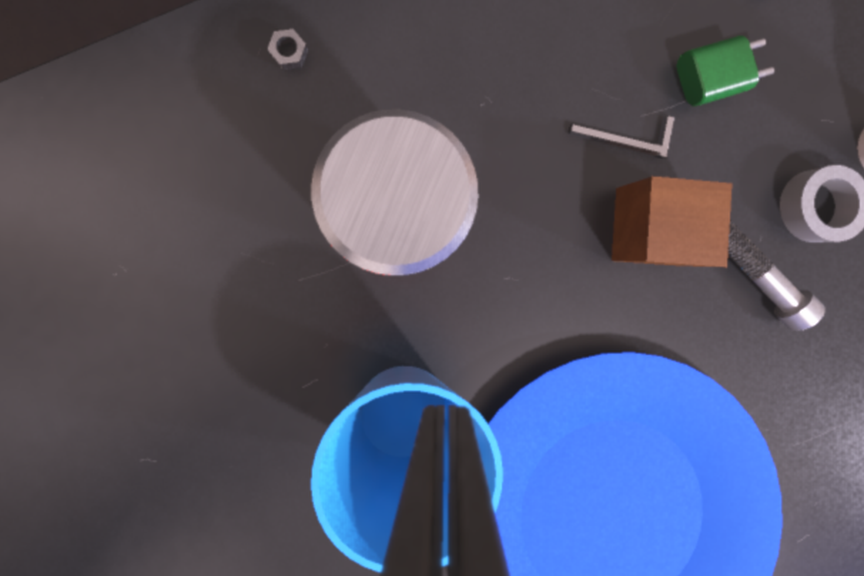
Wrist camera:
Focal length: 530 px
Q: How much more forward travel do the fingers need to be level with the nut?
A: 25.5 centimetres.
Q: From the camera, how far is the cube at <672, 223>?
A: 29.6 centimetres.
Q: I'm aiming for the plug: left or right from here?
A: Right.
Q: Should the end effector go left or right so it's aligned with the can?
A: Left.
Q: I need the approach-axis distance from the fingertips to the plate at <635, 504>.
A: 12.4 centimetres.
